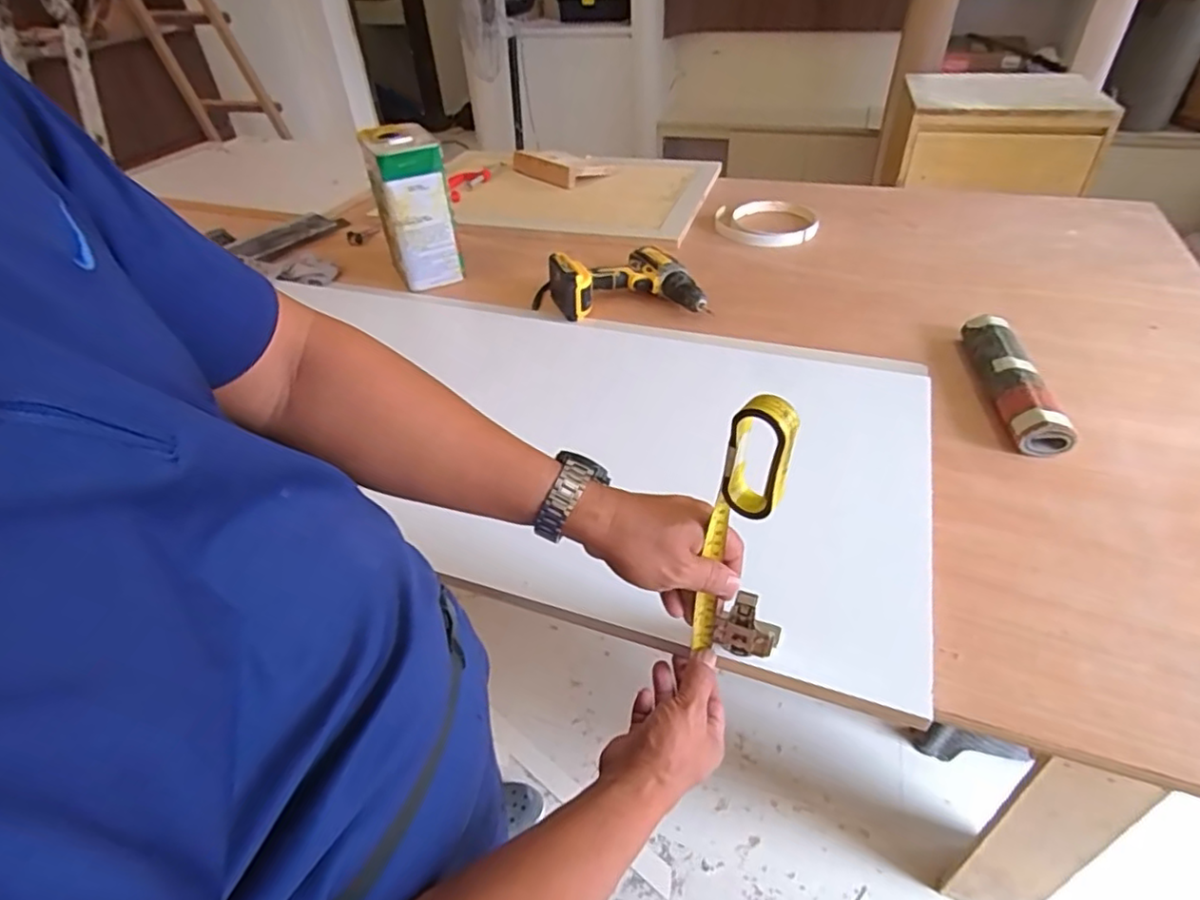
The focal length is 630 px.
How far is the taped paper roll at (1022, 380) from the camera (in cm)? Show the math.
Edges: (970, 319), (1056, 455)
Real size ≈ 20.1 cm
Apparent size = sqrt((1056 - 970)^2 + (455 - 319)^2) = 161 px
Depth = focal length * real size / apparent size = 630 * 20.1 / 161 = 78.7 cm
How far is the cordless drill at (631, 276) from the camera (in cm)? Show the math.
Edges: (531, 304), (703, 291)
Real size ≈ 28.1 cm
Apparent size = sqrt((703 - 531)^2 + (304 - 291)^2) = 172 px
Depth = focal length * real size / apparent size = 630 * 28.1 / 172 = 102.9 cm
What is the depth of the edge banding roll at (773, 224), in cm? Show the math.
Edges: (714, 224), (819, 224)
Real size ≈ 20.5 cm
Apparent size = 819 - 714 = 105 px
Depth = focal length * real size / apparent size = 630 * 20.5 / 105 = 123.0 cm
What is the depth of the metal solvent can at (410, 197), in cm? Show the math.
Edges: (393, 124), (437, 288)
Real size ≈ 29.2 cm
Apparent size = sqrt((437 - 393)^2 + (288 - 124)^2) = 170 px
Depth = focal length * real size / apparent size = 630 * 29.2 / 170 = 108.2 cm
